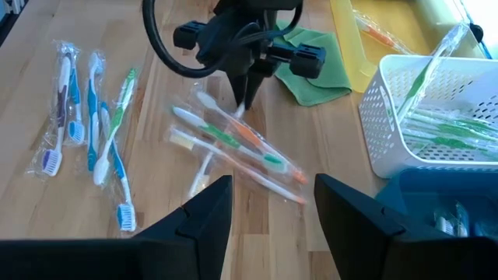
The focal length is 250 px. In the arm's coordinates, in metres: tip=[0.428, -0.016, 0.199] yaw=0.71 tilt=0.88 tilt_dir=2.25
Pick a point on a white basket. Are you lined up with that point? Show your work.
White basket: pixel (462, 89)
Going straight down, the gripper lands at: (254, 245)
Offset right in the image ~ 0.304 m
Offset up in the image ~ 0.211 m
Image right, in the arm's axes = (cos(yaw), sin(yaw)) = (cos(0.71), sin(0.71)) = (0.758, 0.652)
Image up, in the arm's axes = (-sin(yaw), cos(yaw)) = (-0.652, 0.758)
Move = offset right * image right + offset up * image up = 0.304 * (0.758, 0.652) + 0.211 * (-0.652, 0.758) = (0.093, 0.358) m
New position = tip + move = (0.428, -0.016) + (0.093, 0.358) = (0.521, 0.342) m
Length of the move = sqrt(0.093**2 + 0.358**2) = 0.370 m
Lined up (within 0.02 m)? 0.370 >= 0.02, so no
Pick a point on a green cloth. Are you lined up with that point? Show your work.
Green cloth: pixel (317, 90)
Going straight down, the gripper lands at: (254, 245)
Offset right in the image ~ 0.094 m
Offset up in the image ~ 0.221 m
Image right, in the arm's axes = (cos(yaw), sin(yaw)) = (cos(0.71), sin(0.71)) = (0.758, 0.652)
Image up, in the arm's axes = (-sin(yaw), cos(yaw)) = (-0.652, 0.758)
Move = offset right * image right + offset up * image up = 0.094 * (0.758, 0.652) + 0.221 * (-0.652, 0.758) = (-0.073, 0.229) m
New position = tip + move = (0.428, -0.016) + (-0.073, 0.229) = (0.355, 0.213) m
Length of the move = sqrt((-0.073)**2 + 0.229**2) = 0.240 m
Lined up (within 0.02 m)? 0.240 >= 0.02, so no
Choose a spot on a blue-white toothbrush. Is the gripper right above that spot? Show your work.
Blue-white toothbrush: pixel (96, 62)
Going straight down, the gripper lands at: (254, 245)
Offset right in the image ~ -0.240 m
Offset up in the image ~ 0.244 m
Image right, in the arm's axes = (cos(yaw), sin(yaw)) = (cos(0.71), sin(0.71)) = (0.758, 0.652)
Image up, in the arm's axes = (-sin(yaw), cos(yaw)) = (-0.652, 0.758)
Move = offset right * image right + offset up * image up = -0.240 * (0.758, 0.652) + 0.244 * (-0.652, 0.758) = (-0.341, 0.028) m
New position = tip + move = (0.428, -0.016) + (-0.341, 0.028) = (0.087, 0.012) m
Length of the move = sqrt((-0.341)**2 + 0.028**2) = 0.342 m
Lined up (within 0.02 m)? 0.342 >= 0.02, so no
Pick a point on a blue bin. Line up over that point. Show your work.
Blue bin: pixel (422, 190)
Going straight down, the gripper lands at: (254, 245)
Offset right in the image ~ 0.216 m
Offset up in the image ~ 0.067 m
Image right, in the arm's axes = (cos(yaw), sin(yaw)) = (cos(0.71), sin(0.71)) = (0.758, 0.652)
Image up, in the arm's axes = (-sin(yaw), cos(yaw)) = (-0.652, 0.758)
Move = offset right * image right + offset up * image up = 0.216 * (0.758, 0.652) + 0.067 * (-0.652, 0.758) = (0.120, 0.192) m
New position = tip + move = (0.428, -0.016) + (0.120, 0.192) = (0.548, 0.176) m
Length of the move = sqrt(0.120**2 + 0.192**2) = 0.226 m
Already lined up (within 0.02 m)? 0.226 >= 0.02, so no
